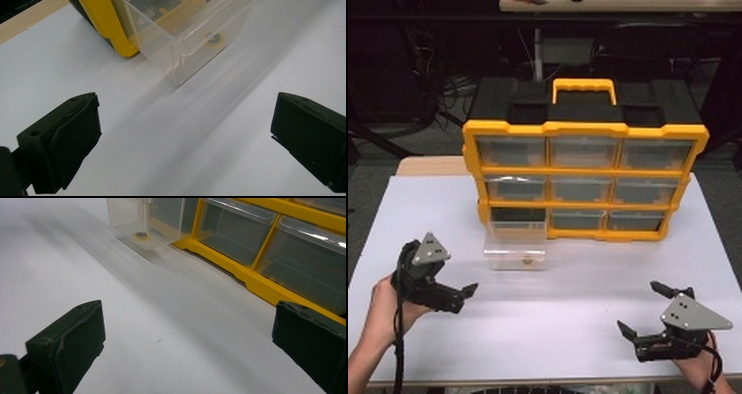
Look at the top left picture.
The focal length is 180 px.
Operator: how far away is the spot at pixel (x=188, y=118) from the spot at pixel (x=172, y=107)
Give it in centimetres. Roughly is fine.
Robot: 2 centimetres
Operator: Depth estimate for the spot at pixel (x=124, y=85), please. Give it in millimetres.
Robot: 238 millimetres
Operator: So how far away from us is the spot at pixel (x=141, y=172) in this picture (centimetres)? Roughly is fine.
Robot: 19 centimetres
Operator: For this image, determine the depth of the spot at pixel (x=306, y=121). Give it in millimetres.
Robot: 72 millimetres
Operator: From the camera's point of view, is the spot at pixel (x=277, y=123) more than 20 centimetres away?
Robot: no
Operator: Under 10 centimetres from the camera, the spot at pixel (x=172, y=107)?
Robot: no
